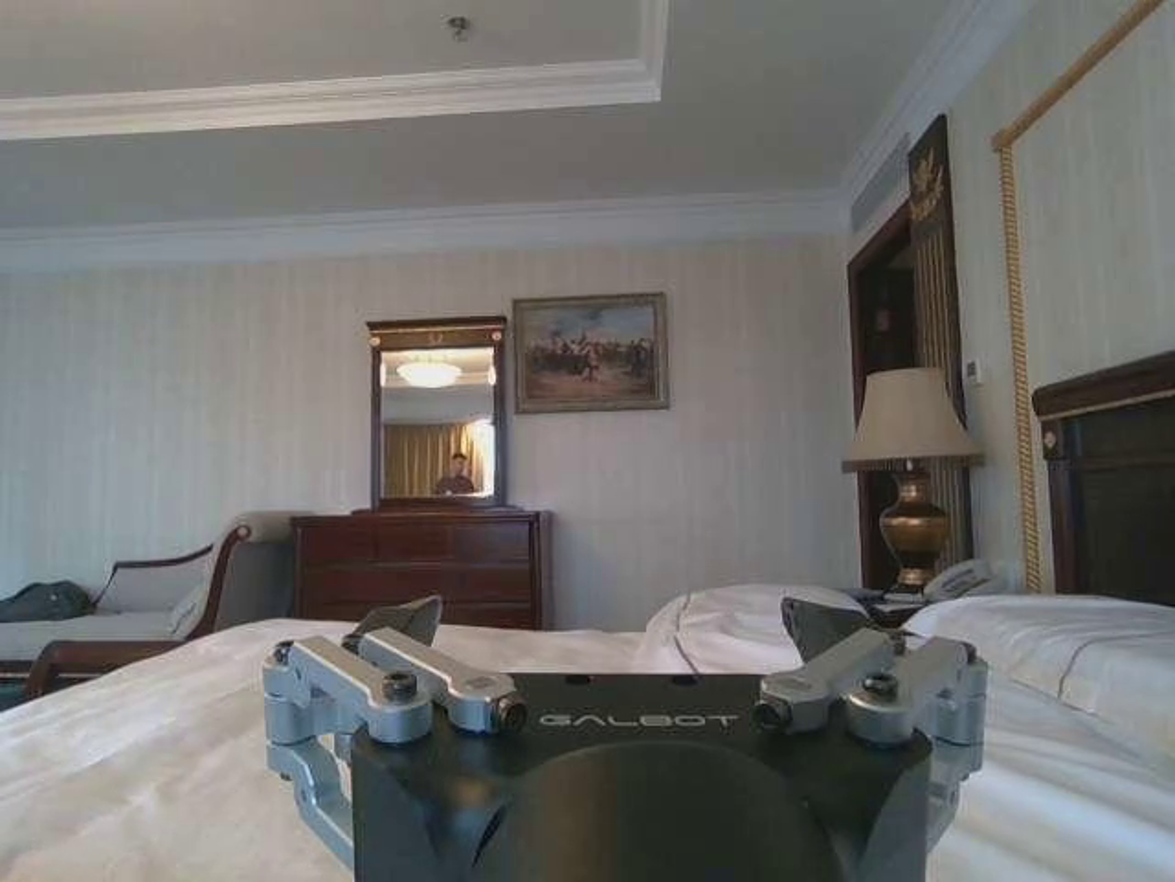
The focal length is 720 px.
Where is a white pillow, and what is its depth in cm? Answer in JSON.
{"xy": [1098, 653], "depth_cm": 109.6}
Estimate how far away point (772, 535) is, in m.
3.487
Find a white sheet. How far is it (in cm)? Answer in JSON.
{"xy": [136, 780], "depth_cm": 78.8}
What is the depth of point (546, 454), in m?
3.603
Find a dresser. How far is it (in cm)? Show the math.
Pixel: (483, 559)
Edge pixels: (297, 562), (548, 570)
Apparent size = √((548 − 297)² + (570 − 562)²) = 251 px
True size ≈ 113.1 cm
Distance from the camera = focal length × true size ÷ apparent size = 720 × 113.1 ÷ 251 = 324.4 cm
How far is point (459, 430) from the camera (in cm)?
361.8
